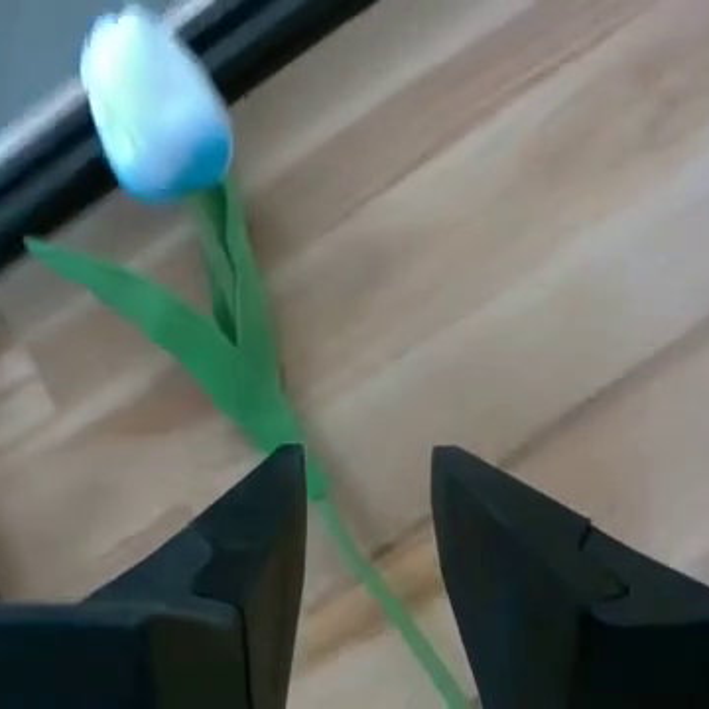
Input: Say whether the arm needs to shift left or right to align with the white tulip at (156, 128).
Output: Should be left.
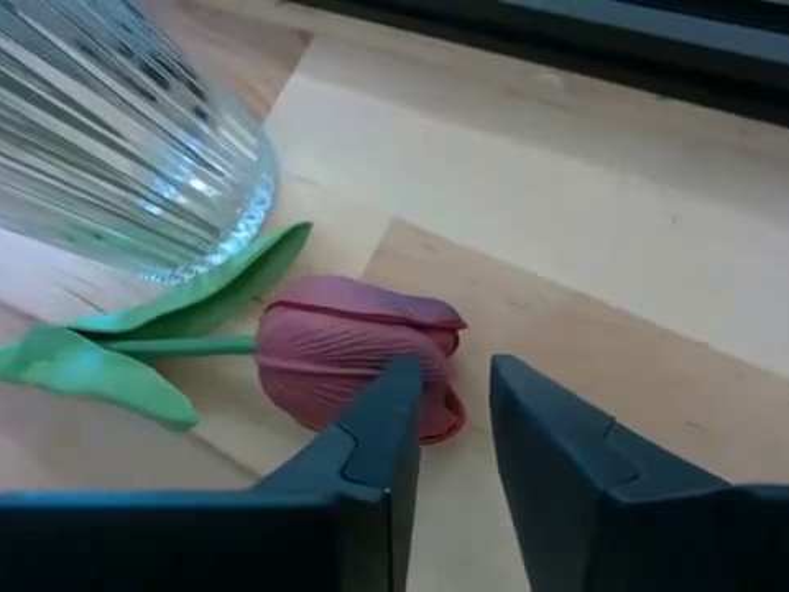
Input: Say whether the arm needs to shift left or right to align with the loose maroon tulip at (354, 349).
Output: Should be left.
